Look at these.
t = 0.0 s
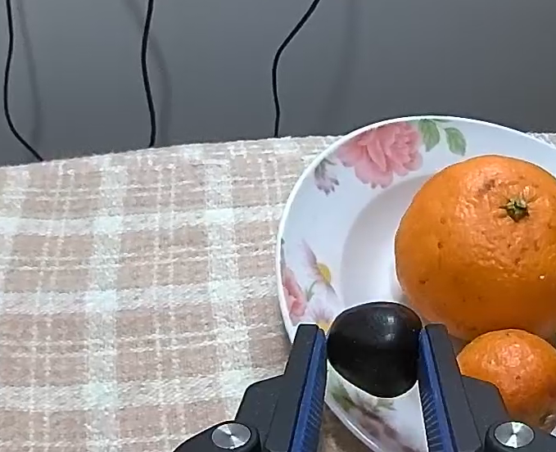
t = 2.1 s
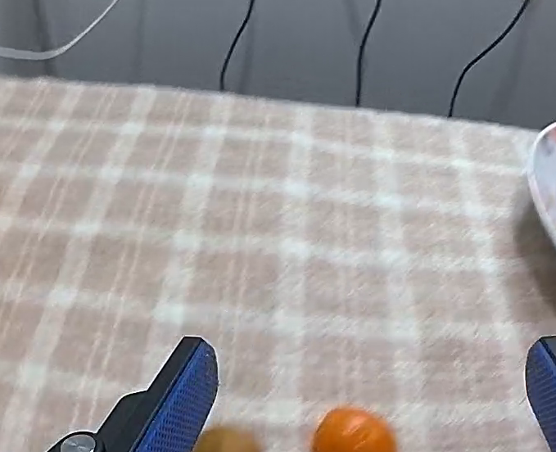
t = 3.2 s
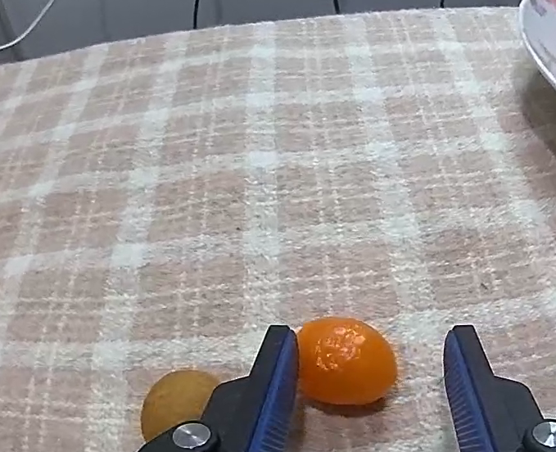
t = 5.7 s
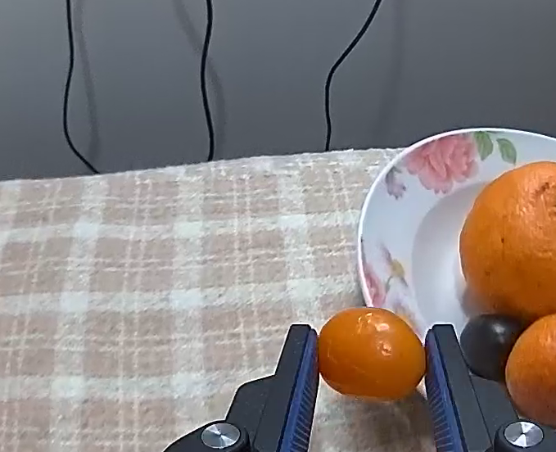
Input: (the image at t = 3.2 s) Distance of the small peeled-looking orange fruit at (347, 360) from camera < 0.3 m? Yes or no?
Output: yes
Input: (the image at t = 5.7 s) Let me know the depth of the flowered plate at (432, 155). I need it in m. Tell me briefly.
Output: It's roughly 0.224 m from the lens.
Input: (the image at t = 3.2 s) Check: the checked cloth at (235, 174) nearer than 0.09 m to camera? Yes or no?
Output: no
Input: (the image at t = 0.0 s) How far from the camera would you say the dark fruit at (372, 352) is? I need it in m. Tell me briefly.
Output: The dark fruit at (372, 352) sits about 0.115 m away.
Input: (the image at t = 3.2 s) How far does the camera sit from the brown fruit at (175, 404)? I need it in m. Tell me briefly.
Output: Its depth is about 0.118 m.
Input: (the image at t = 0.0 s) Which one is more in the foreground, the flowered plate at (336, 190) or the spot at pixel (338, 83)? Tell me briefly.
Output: The flowered plate at (336, 190), I think.
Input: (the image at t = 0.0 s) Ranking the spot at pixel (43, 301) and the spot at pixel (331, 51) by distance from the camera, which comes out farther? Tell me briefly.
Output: The spot at pixel (331, 51) sits farther back.
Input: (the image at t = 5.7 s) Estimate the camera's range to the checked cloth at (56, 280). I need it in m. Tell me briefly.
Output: Approximately 0.203 m.
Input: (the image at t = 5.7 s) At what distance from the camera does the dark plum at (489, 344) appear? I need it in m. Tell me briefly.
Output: That's 0.162 m.
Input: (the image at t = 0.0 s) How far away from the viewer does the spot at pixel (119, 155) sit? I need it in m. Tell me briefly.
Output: Estimated at 0.237 m.
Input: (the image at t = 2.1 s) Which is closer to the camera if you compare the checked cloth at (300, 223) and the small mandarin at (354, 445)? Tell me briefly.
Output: The small mandarin, it seems.
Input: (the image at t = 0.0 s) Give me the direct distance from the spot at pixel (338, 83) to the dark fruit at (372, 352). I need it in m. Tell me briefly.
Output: Looks like 0.366 m.
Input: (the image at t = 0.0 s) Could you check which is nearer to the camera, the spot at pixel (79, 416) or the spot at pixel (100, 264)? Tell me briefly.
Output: the spot at pixel (79, 416)
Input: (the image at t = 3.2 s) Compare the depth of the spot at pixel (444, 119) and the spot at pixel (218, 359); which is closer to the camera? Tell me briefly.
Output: I'd say the spot at pixel (218, 359).
